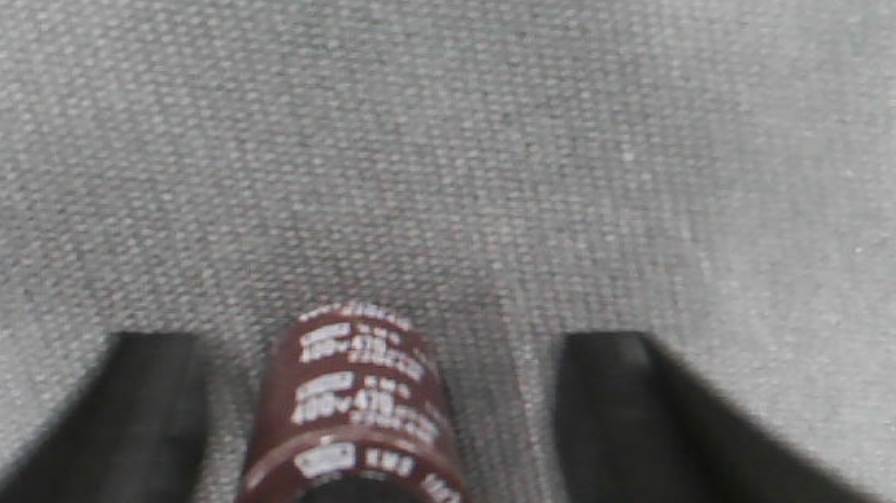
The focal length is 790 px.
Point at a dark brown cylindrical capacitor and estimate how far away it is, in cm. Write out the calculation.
Position in the image: (352, 442)
Edge pixels: (249, 444), (455, 444)
Apparent size = 455 - 249 = 206 px
Actual size ≈ 2.5 cm
Depth = focal length · actual size / apparent size = 790 · 2.5 / 206 = 9.6 cm
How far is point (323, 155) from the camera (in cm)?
13.0
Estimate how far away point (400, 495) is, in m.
0.092
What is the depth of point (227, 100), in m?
0.127
